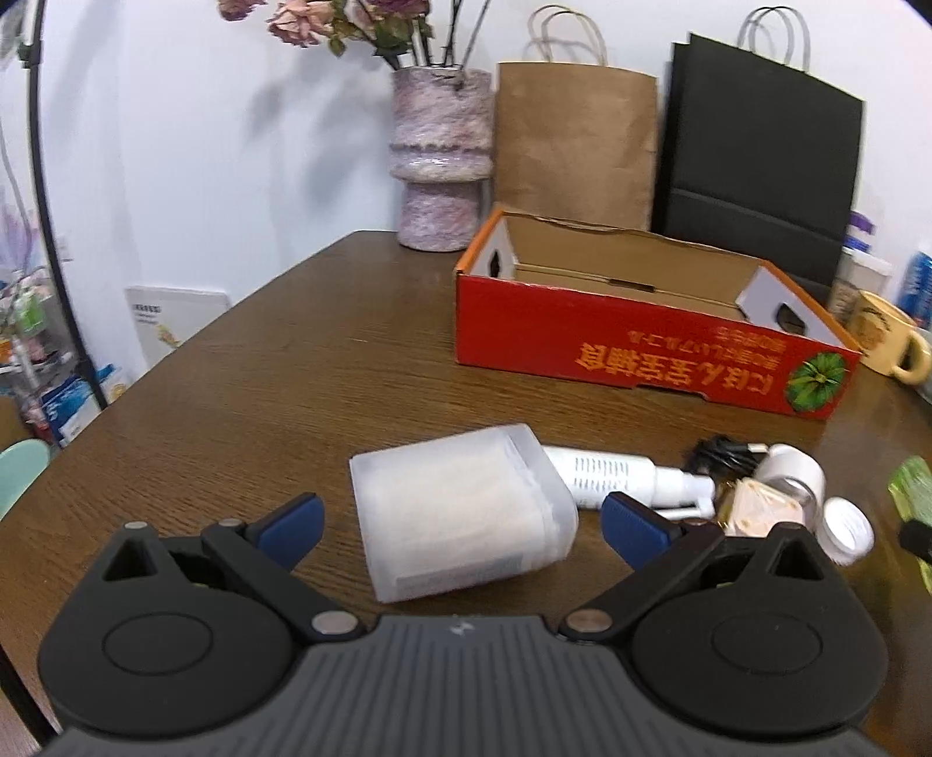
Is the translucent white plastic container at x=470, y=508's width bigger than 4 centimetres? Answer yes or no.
yes
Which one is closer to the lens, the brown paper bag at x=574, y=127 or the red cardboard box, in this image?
the red cardboard box
